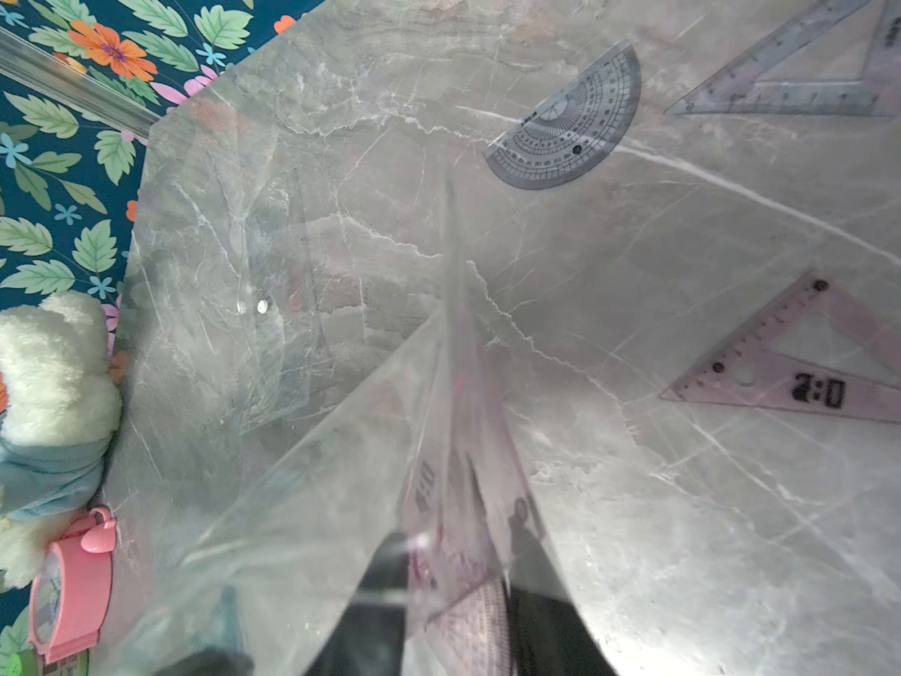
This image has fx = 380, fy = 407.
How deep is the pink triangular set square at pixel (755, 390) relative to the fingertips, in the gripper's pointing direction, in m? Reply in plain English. Depth-wise, along the approach, the pink triangular set square at pixel (755, 390) lies in front of the fingers by 0.074 meters.
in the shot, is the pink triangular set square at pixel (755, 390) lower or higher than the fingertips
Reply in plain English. The pink triangular set square at pixel (755, 390) is higher in the shot.
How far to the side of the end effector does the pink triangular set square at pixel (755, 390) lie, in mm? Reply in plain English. Taken left-right from the claw, the pink triangular set square at pixel (755, 390) is located 132 millimeters to the right.
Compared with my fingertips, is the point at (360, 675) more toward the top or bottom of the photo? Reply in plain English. The point at (360, 675) is closer to the bottom edge than the fingertips.
